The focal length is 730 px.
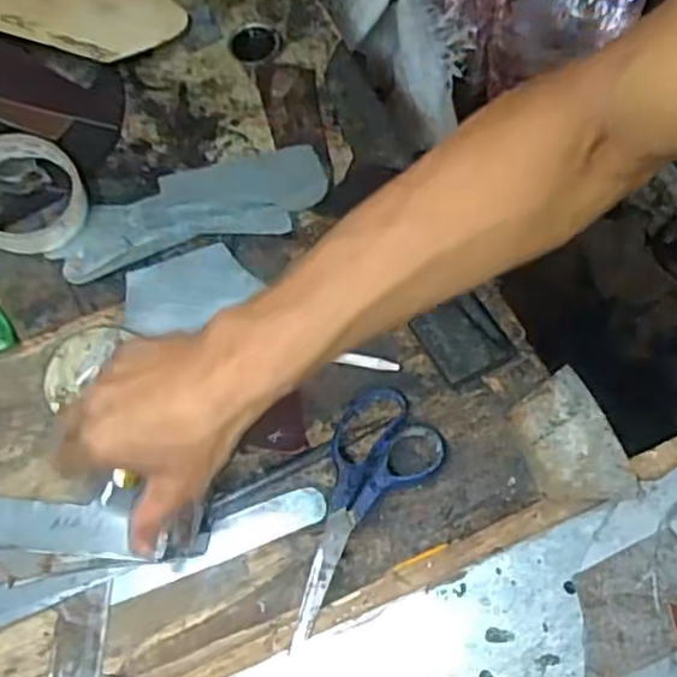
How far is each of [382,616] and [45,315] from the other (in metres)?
0.34

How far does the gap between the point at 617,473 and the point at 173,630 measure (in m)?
0.30

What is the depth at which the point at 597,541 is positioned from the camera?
1.384ft

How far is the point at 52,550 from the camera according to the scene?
0.48 metres

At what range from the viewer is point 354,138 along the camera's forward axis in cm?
63.5

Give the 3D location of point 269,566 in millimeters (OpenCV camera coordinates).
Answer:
(-45, 153, 471)

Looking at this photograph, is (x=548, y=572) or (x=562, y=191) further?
(x=548, y=572)

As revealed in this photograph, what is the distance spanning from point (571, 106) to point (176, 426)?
25.0cm

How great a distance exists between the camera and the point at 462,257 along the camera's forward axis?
1.250 feet

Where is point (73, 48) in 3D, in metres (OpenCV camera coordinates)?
(-0.204, -0.220, 0.663)

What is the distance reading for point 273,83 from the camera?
26.51 inches

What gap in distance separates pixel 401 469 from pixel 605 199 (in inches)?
8.64

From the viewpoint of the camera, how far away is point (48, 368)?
52.4 centimetres

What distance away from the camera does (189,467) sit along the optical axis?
0.41 m

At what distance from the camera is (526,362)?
1.713 feet

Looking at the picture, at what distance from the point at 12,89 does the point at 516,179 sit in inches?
18.24

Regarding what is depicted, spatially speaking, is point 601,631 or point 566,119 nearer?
point 566,119

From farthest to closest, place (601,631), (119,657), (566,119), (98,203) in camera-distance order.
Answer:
(98,203) > (119,657) > (601,631) > (566,119)

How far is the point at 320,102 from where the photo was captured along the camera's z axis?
65.8 centimetres

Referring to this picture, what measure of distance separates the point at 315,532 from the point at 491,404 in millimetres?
151

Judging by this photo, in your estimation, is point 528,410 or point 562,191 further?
point 528,410

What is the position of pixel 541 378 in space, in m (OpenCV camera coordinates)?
(0.148, 0.030, 0.516)

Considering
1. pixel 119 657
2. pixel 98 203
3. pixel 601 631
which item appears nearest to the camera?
pixel 601 631
